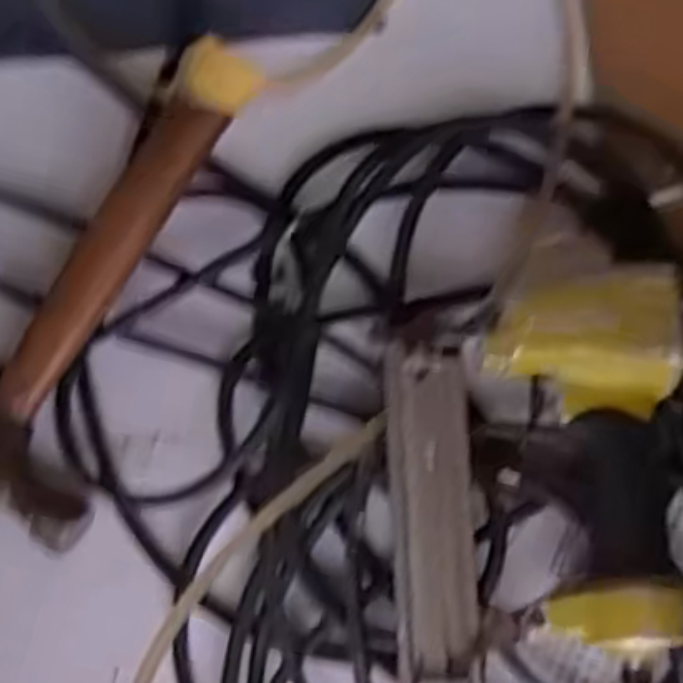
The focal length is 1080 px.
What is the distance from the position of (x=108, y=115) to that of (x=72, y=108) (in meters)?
0.02

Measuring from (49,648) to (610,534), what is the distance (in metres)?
0.33

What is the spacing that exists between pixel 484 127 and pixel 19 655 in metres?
0.42

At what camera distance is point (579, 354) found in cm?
56.0

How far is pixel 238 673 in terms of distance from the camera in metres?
0.60

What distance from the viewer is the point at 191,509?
59.8 cm

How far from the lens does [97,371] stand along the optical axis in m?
0.64

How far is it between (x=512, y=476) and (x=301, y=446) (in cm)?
12.5

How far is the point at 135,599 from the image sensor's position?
2.005 ft

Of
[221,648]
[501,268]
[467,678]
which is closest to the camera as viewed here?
[467,678]

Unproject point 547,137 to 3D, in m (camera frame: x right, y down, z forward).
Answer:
(0.127, -0.125, 0.677)

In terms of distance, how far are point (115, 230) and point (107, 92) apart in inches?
3.78

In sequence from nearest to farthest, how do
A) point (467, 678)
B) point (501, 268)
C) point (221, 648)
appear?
point (467, 678), point (221, 648), point (501, 268)

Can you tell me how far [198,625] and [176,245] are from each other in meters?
0.22

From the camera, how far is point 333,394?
0.63 m

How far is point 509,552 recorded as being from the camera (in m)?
0.60

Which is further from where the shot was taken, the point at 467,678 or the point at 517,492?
the point at 517,492

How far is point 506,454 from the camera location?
0.60 metres

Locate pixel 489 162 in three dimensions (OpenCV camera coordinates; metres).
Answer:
(0.089, -0.108, 0.664)

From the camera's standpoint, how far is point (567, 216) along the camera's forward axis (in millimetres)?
658

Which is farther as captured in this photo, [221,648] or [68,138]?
[68,138]

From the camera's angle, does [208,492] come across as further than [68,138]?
No

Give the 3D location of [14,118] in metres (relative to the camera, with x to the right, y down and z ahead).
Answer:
(-0.203, -0.138, 0.685)
